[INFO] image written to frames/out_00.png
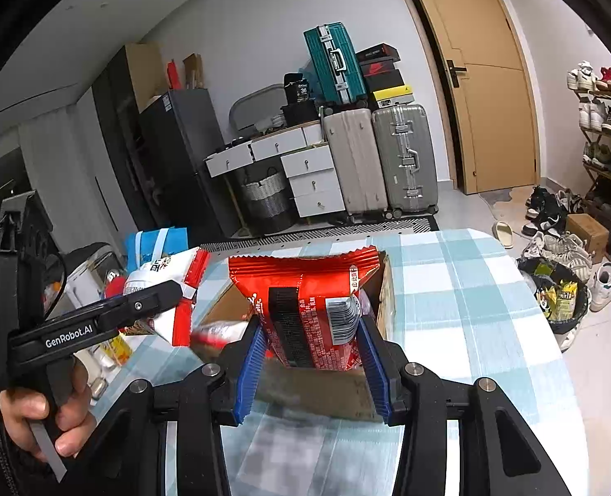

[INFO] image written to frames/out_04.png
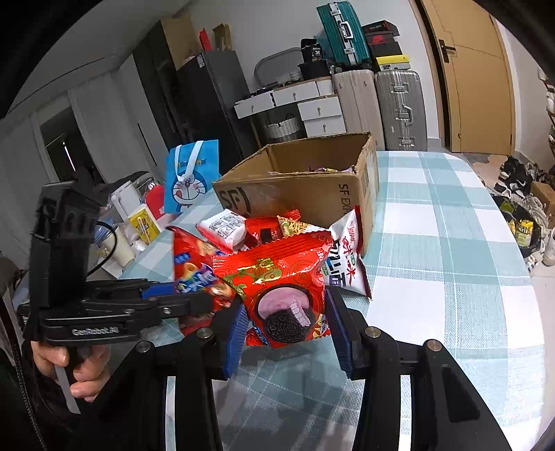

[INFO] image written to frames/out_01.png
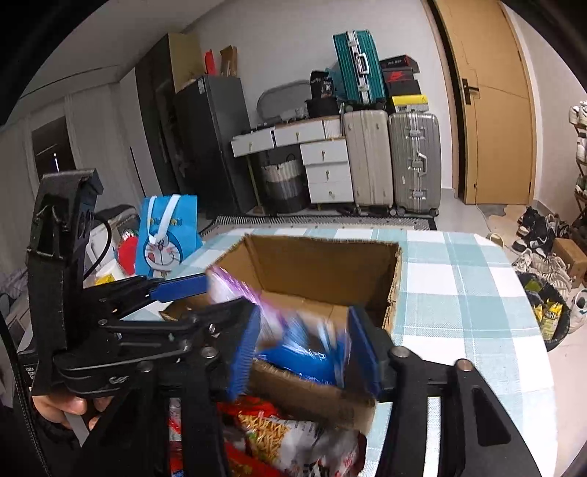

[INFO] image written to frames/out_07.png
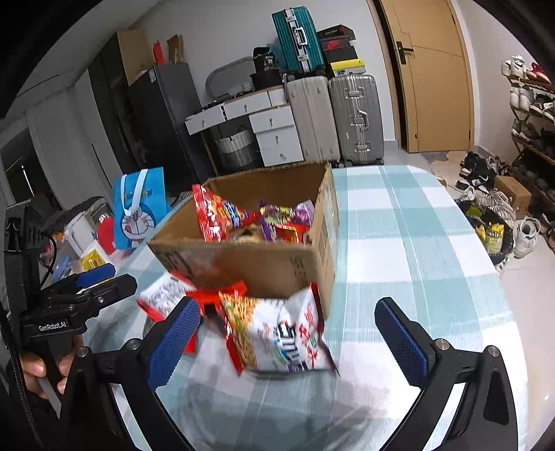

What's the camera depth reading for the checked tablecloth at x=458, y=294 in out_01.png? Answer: The range from the camera to the checked tablecloth at x=458, y=294 in out_01.png is 28 centimeters.
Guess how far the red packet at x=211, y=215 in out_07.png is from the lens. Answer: From where the picture was taken, the red packet at x=211, y=215 in out_07.png is about 26 centimeters away.
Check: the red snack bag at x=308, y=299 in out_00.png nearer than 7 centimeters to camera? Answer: No.
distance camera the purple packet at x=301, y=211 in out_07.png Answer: From where the picture was taken, the purple packet at x=301, y=211 in out_07.png is about 31 centimeters away.
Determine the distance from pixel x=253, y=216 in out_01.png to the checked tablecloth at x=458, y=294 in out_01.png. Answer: The 3D distance between pixel x=253, y=216 in out_01.png and the checked tablecloth at x=458, y=294 in out_01.png comes to 227 centimeters.
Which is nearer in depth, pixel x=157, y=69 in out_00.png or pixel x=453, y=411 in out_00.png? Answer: Of pixel x=157, y=69 in out_00.png and pixel x=453, y=411 in out_00.png, the camera is closer to pixel x=453, y=411 in out_00.png.
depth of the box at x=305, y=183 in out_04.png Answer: From where the picture was taken, the box at x=305, y=183 in out_04.png is about 22 centimeters away.
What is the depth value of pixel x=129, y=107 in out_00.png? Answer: The camera sees pixel x=129, y=107 in out_00.png at a depth of 217 centimeters.
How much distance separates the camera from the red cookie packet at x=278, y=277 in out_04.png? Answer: The red cookie packet at x=278, y=277 in out_04.png sits 11 centimeters from the camera.
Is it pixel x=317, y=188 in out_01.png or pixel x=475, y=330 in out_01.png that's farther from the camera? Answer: Out of pixel x=317, y=188 in out_01.png and pixel x=475, y=330 in out_01.png, the one further from the camera is pixel x=317, y=188 in out_01.png.
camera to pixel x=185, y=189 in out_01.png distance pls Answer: The distance between the lens and pixel x=185, y=189 in out_01.png is 266 centimeters.
